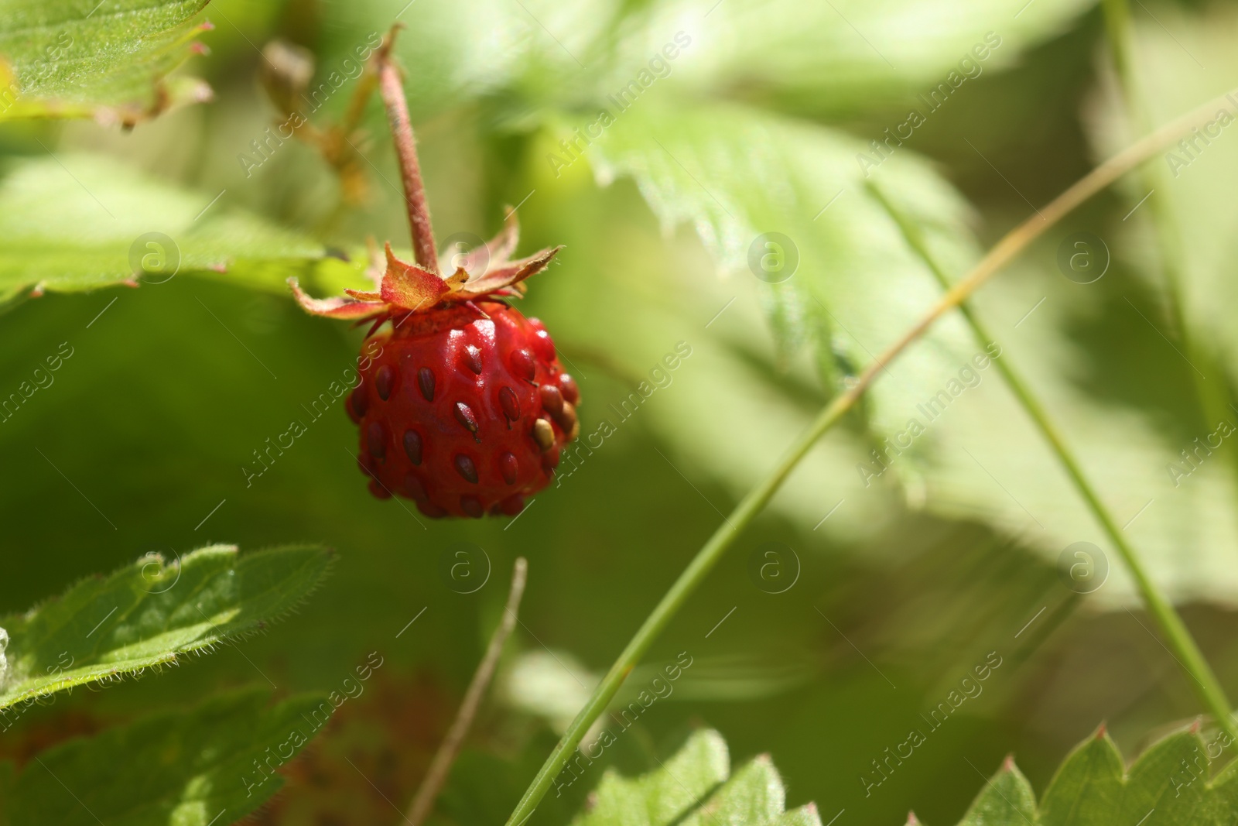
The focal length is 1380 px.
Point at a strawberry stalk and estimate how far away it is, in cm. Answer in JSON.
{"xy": [406, 156], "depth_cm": 7.4}
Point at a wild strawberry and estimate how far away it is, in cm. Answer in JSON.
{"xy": [452, 365], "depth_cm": 6.9}
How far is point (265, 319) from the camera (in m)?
0.098
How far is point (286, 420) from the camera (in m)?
0.098
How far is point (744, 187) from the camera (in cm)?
9.6
